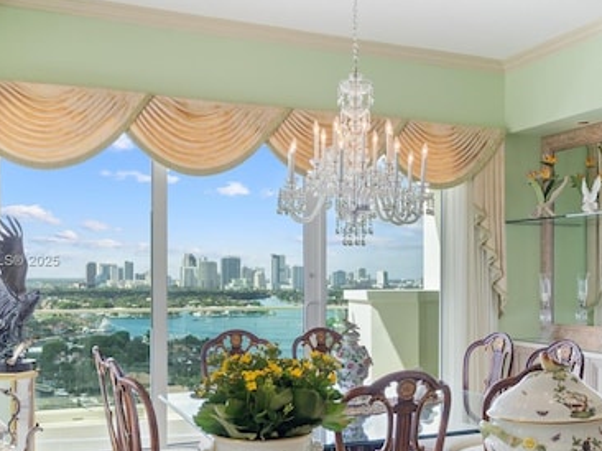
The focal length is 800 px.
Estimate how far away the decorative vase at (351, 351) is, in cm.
388.7
